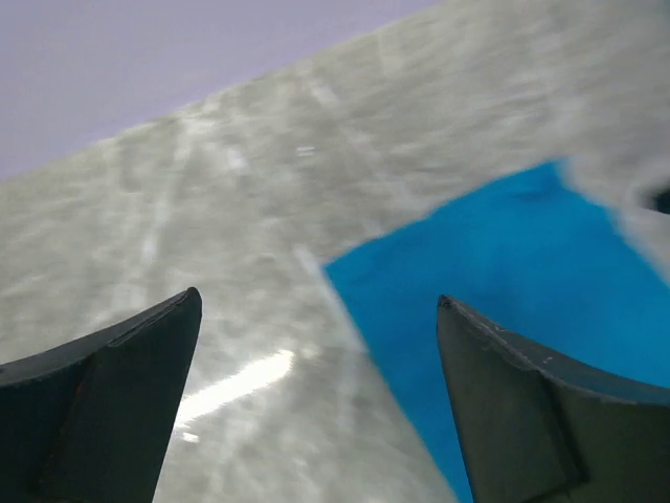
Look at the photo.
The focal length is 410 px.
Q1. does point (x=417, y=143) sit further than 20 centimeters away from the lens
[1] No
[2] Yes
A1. 2

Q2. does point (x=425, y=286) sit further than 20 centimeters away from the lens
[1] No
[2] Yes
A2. 2

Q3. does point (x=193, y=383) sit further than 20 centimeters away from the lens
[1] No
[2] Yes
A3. 2

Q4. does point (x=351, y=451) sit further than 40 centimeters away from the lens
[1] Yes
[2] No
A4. 2

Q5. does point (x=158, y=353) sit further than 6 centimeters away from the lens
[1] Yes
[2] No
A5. 1

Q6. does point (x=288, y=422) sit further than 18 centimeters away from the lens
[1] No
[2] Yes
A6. 2

